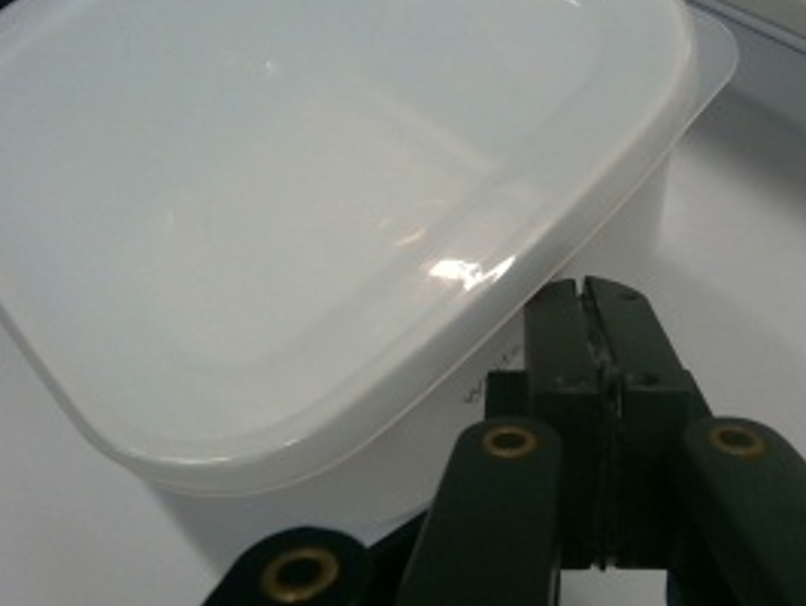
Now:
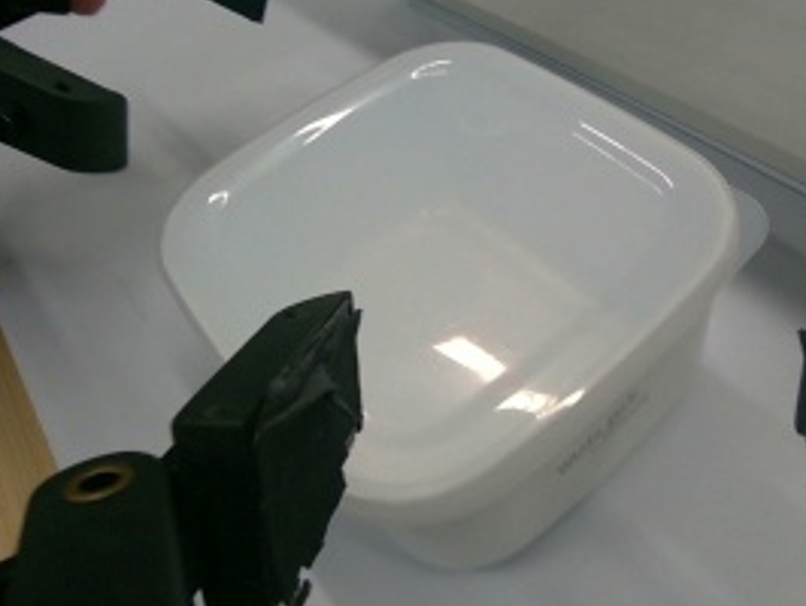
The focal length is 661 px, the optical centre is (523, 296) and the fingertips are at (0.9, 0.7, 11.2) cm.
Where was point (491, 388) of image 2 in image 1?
[362, 284]
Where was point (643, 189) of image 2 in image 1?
[566, 10]
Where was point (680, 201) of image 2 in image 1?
[618, 25]
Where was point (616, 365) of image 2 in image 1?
[528, 250]
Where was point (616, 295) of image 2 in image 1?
[530, 156]
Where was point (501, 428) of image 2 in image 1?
[369, 344]
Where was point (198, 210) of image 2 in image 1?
out of view
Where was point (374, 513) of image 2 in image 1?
[177, 482]
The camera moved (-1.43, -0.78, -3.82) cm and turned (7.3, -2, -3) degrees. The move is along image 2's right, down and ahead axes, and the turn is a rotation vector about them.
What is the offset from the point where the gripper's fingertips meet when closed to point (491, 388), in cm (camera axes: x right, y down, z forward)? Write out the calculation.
In image 1: (362, 284)
Lens distortion: small
With the camera's turn undone = (362, 284) rotated by (-7.3, 2, 3) degrees = (384, 360)
Disparity in x = 384 - 491 = -107 px
Pixels from centre = 384 - 523 = -139 px
Depth = (focal length * move right - pixels from centre * move ahead) / disparity = (661 * (-1.43) - (-139) * (-3.82)) / (-107) = (-945.23 - 530.98) / (-107) = -1476.21 / (-107) = 13.8 cm
Right of the camera = (x - centre x) * depth / focal length = (491 - 523) * 13.8 / 661 = -0.7 cm
Down from the camera = (y - centre y) * depth / focal length = (388 - 296) * 13.8 / 661 = 1.9 cm
Offset = (right, down, depth) - fingertips = (-0.7, 1.9, 13.8) - (0.9, 0.7, 11.2) = (-1.6, 1.2, 2.6) cm
Between the fingers? no
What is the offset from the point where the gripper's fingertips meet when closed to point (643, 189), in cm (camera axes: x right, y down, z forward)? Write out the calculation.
In image 1: (566, 10)
Lens distortion: small
With the camera's turn undone = (566, 10) rotated by (-7.3, 2, 3) degrees = (599, 108)
Disparity in y = 108 - 189 = -81 px
Pixels from centre = 108 - 296 = -188 px
Depth = (focal length * move down - pixels from centre * move ahead) / disparity = (661 * (-0.78) - (-188) * (-3.82)) / (-81) = (-515.58 - 718.16) / (-81) = -1233.74 / (-81) = 15.2 cm
Right of the camera = (x - centre x) * depth / focal length = (643 - 523) * 15.2 / 661 = 2.8 cm
Down from the camera = (y - centre y) * depth / focal length = (189 - 296) * 15.2 / 661 = -2.5 cm
Offset = (right, down, depth) - fingertips = (2.8, -2.5, 15.2) - (0.9, 0.7, 11.2) = (1.9, -3.2, 4.0) cm
Between the fingers? no
